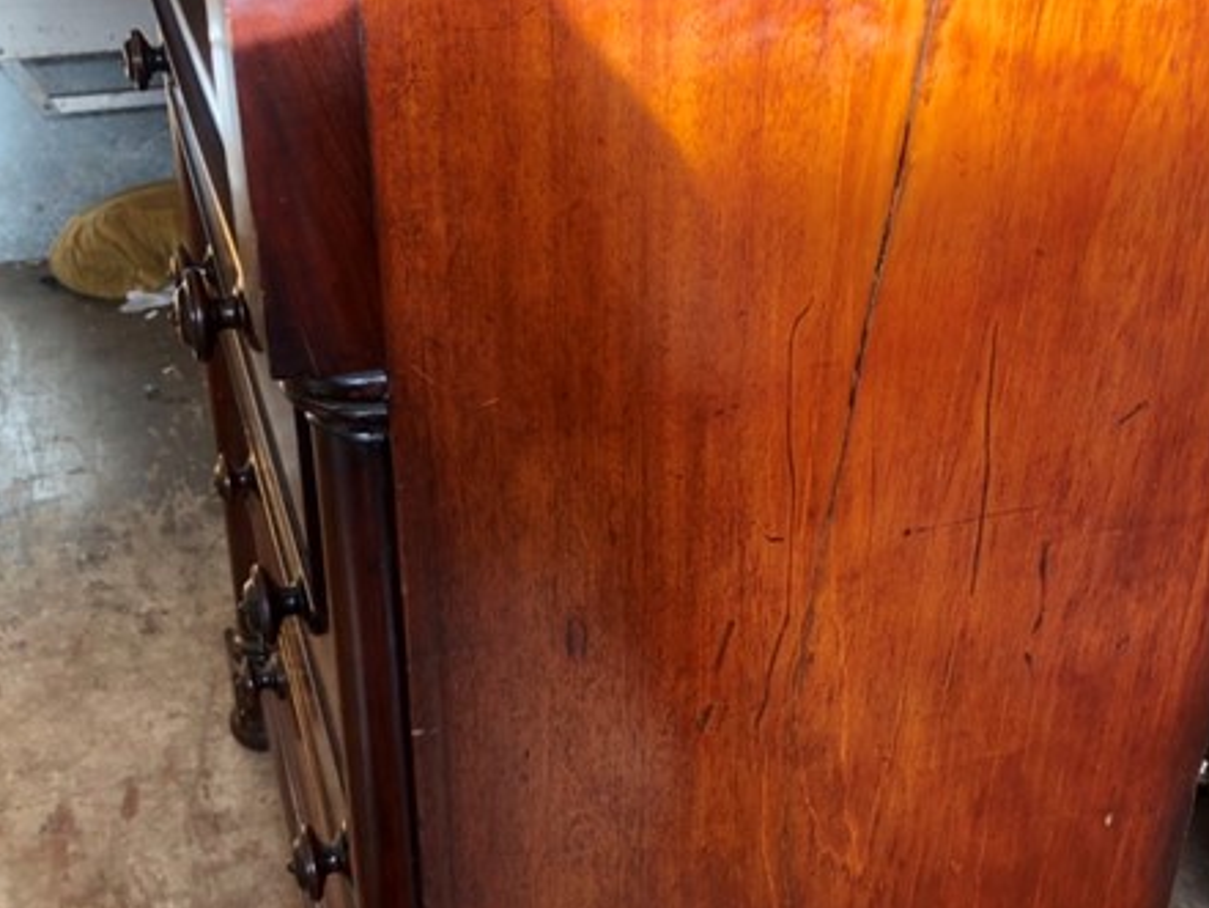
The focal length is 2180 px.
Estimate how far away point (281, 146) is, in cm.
151.2
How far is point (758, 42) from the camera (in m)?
1.54
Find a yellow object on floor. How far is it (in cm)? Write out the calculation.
Pixel: (119, 242)
Edge pixels: (61, 283), (179, 204)
Size in the image = √((179 - 61)² + (283 - 204)²) = 142 px
Actual size ≈ 27.6 cm
Distance = focal length · actual size / size in the image = 2180 · 27.6 / 142 = 423.7 cm
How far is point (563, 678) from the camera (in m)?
1.67
